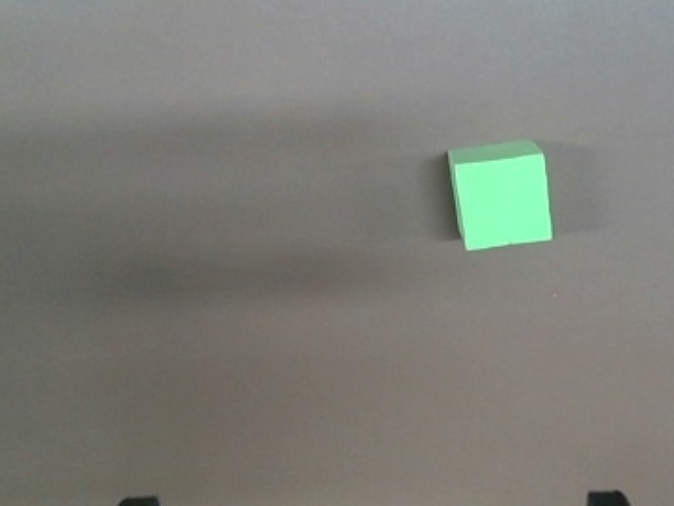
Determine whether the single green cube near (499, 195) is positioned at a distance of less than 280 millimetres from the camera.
No
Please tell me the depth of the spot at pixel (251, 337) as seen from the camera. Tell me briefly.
About 585 millimetres.
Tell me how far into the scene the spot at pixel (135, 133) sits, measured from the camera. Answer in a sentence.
The camera is 543 millimetres from the spot at pixel (135, 133).
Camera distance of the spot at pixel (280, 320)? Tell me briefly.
Roughly 577 millimetres.
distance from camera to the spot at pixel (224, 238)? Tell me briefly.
Depth: 561 millimetres.
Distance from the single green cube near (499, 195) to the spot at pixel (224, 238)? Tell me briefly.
214 millimetres
